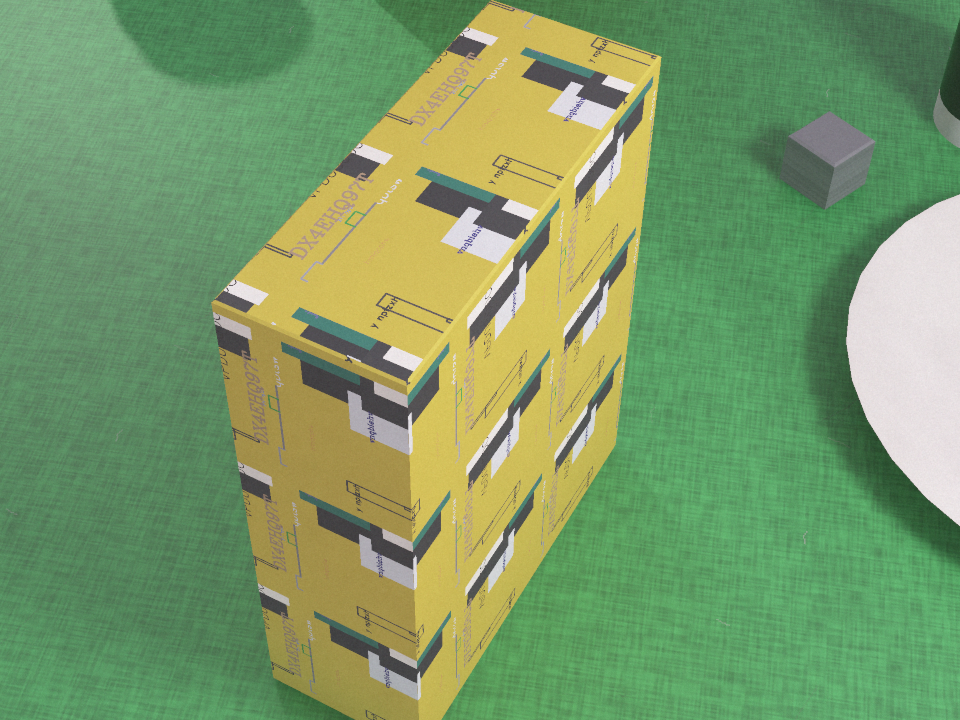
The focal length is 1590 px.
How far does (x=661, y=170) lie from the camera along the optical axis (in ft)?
2.542

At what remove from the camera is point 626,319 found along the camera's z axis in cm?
59.8

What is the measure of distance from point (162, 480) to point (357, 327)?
243mm

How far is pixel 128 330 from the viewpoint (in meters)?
0.700

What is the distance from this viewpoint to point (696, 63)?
32.73 inches

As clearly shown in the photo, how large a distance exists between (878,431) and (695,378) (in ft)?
0.276

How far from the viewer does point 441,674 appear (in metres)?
0.551

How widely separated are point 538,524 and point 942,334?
0.218 m

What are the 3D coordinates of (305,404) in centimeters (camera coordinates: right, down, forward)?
(-4.9, 1.3, 44.7)

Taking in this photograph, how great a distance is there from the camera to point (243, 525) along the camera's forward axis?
2.070 ft

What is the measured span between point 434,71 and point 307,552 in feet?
0.518

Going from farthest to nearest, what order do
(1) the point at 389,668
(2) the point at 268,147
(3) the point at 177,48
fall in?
(3) the point at 177,48, (2) the point at 268,147, (1) the point at 389,668

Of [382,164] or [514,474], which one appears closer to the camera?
[382,164]

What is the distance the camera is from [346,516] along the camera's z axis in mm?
478

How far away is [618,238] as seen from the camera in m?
0.546

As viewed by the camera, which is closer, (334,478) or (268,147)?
(334,478)

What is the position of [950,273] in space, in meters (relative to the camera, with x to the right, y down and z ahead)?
(0.211, -0.039, 0.713)
